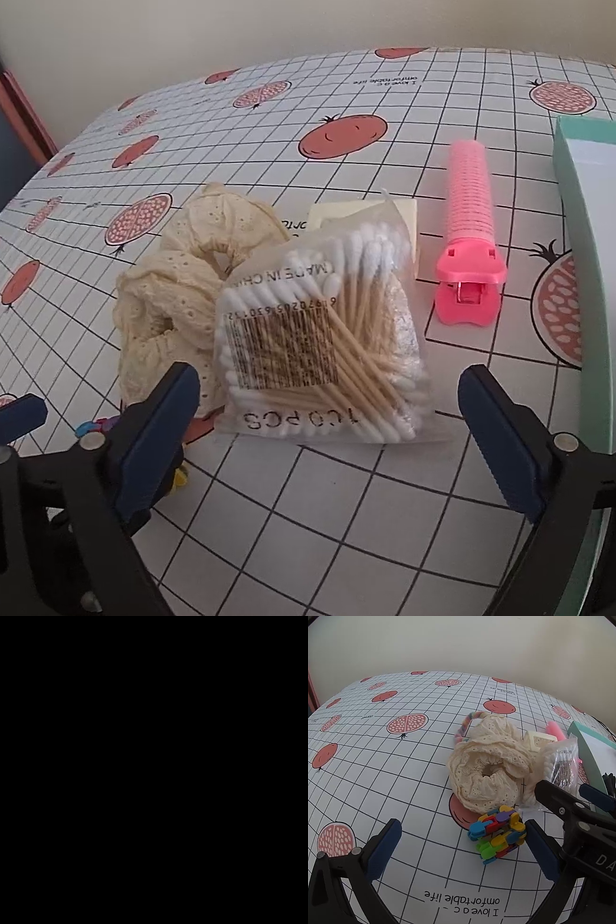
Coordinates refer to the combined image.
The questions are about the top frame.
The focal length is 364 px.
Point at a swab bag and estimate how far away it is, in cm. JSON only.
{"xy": [319, 327], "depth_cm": 10.6}
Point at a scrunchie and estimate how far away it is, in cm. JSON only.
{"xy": [178, 286], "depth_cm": 13.2}
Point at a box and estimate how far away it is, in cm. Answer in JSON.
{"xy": [591, 262], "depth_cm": 11.2}
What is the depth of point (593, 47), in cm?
28.8
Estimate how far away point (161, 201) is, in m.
0.278
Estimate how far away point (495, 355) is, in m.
0.127
